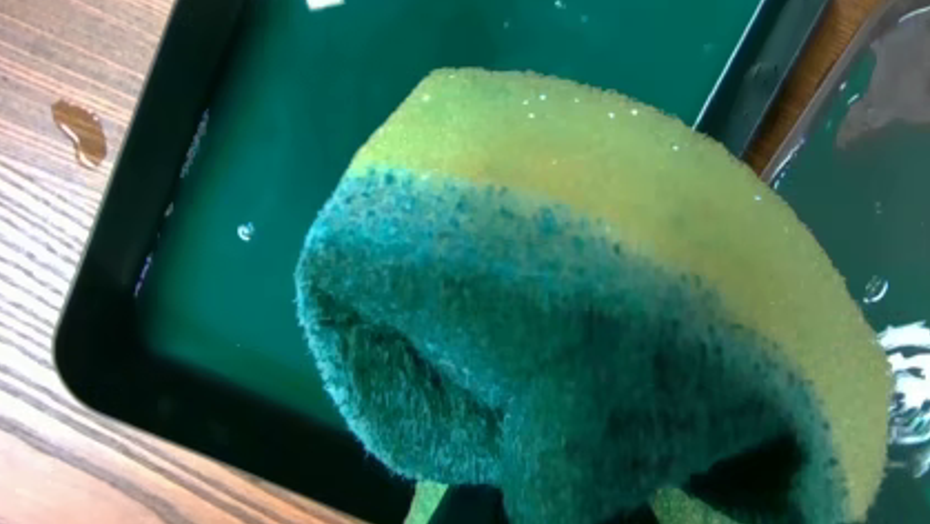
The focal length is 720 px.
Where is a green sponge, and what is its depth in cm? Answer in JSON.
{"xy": [589, 336], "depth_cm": 7.2}
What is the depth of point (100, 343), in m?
0.268
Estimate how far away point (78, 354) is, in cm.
25.6
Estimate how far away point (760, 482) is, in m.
0.082
